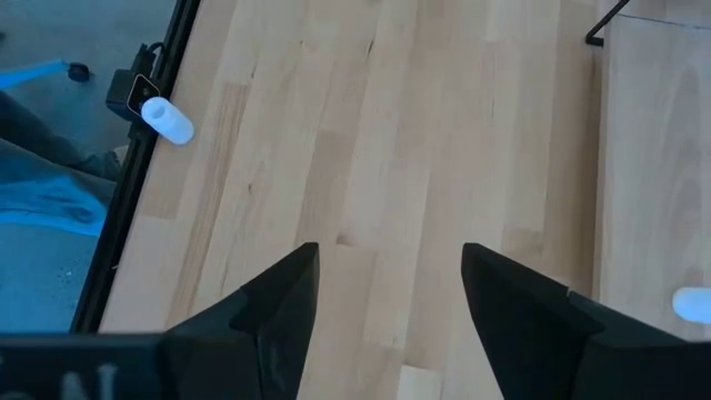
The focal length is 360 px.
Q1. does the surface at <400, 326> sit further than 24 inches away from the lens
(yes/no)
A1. no

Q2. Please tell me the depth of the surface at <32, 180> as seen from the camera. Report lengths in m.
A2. approximately 0.771 metres

